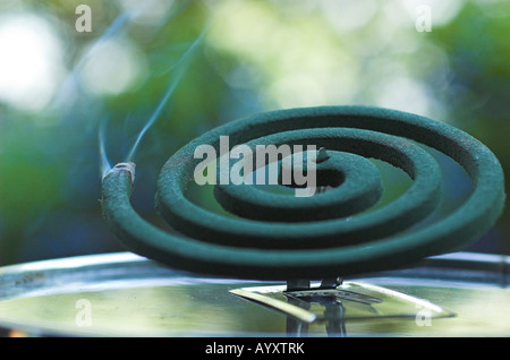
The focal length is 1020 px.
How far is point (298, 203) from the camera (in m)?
0.280
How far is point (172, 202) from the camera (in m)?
0.284
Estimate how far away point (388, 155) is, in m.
0.309
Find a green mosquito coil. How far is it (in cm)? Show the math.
Pixel: (320, 215)
Edge pixels: (109, 222), (503, 178)
Span in the image = sqrt((503 - 109)^2 + (222 - 178)^2) = 396 px
Actual span: about 10.8 cm
Distance = focal length * actual span / span in the image = 1020 * 10.8 / 396 = 27.8 cm
